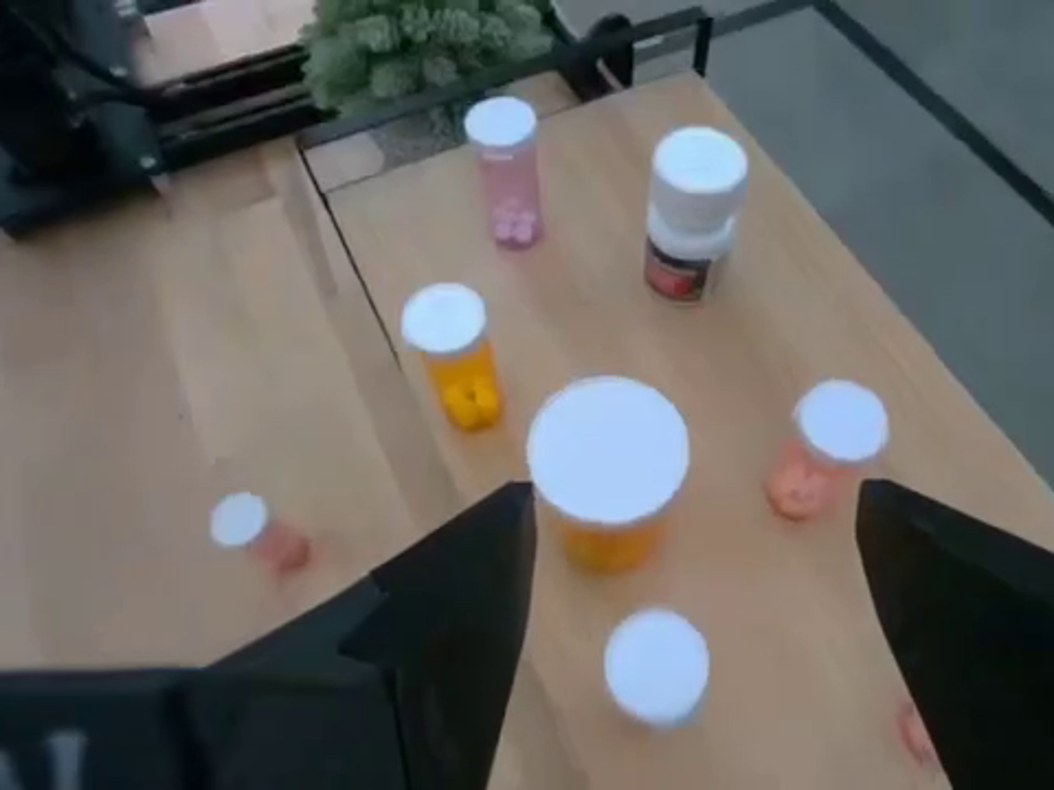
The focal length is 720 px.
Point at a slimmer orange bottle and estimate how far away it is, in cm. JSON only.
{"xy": [444, 310], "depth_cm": 22.2}
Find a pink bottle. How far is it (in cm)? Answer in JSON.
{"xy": [501, 121], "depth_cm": 26.7}
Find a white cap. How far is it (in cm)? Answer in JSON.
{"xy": [609, 442], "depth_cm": 19.8}
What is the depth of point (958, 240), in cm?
148.2
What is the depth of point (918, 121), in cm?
165.2
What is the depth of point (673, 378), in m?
0.284
